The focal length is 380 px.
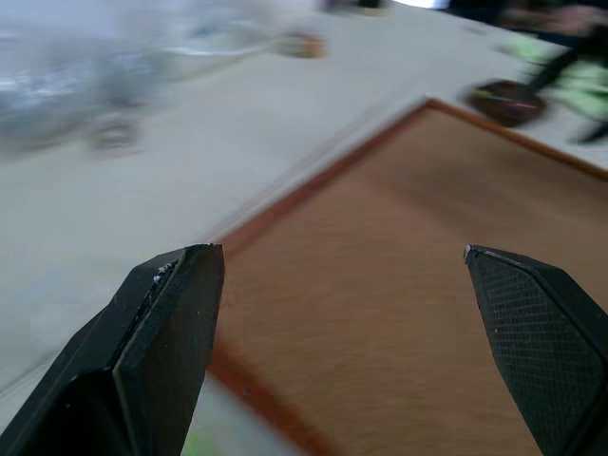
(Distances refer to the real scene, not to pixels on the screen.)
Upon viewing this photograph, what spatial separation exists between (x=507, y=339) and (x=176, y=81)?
47.7 cm

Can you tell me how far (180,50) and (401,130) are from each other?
277mm

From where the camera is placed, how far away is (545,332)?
0.227ft

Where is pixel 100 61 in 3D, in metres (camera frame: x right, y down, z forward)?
(-0.203, -0.168, 0.369)

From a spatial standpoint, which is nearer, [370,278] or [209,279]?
[209,279]

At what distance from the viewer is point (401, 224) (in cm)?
30.5

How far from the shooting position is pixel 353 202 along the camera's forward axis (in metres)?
0.32

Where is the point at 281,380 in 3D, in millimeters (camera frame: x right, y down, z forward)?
(-12, 86, 213)

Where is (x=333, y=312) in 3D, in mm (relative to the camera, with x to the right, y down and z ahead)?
(20, 54, 246)

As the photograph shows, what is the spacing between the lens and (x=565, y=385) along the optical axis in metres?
0.06

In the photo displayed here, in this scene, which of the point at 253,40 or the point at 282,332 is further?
the point at 253,40

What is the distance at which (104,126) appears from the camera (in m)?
0.38

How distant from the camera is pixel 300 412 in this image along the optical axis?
0.20 m

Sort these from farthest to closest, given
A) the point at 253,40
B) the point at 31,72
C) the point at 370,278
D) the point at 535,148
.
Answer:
the point at 253,40 → the point at 535,148 → the point at 31,72 → the point at 370,278

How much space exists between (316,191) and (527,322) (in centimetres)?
25.9

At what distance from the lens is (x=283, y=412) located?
0.658ft

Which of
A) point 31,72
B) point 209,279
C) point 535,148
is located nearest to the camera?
point 209,279

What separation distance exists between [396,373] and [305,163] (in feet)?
0.69

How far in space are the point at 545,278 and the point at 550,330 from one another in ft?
0.03

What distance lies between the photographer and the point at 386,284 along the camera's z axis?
262mm

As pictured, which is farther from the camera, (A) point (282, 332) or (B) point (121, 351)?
(A) point (282, 332)

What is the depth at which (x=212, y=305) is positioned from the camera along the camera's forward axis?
3.66 inches

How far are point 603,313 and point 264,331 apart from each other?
0.630 ft
